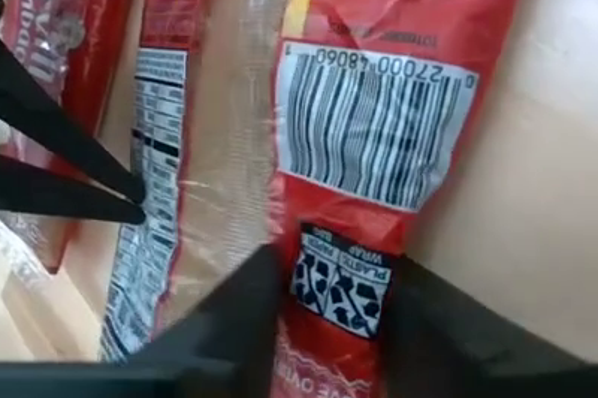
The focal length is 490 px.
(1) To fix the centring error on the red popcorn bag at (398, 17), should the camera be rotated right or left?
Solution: right
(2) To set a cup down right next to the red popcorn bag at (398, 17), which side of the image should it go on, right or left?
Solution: right
